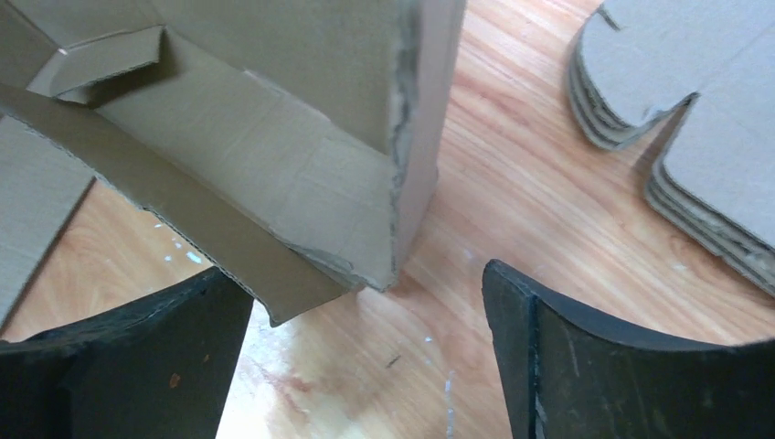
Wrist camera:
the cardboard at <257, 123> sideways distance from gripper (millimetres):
left 54
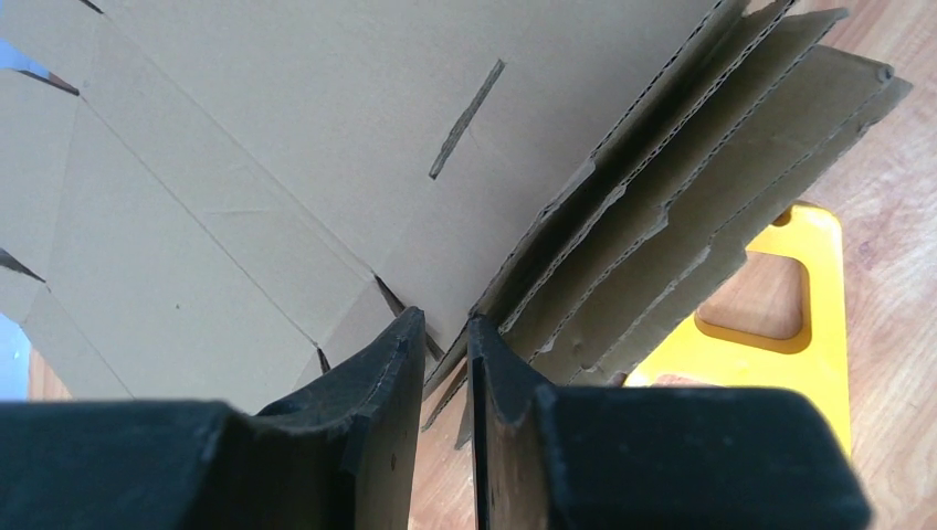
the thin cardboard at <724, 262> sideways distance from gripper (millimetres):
right 86
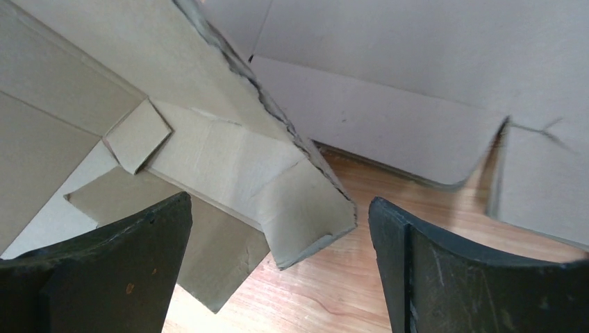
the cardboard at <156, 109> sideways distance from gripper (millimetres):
left 119
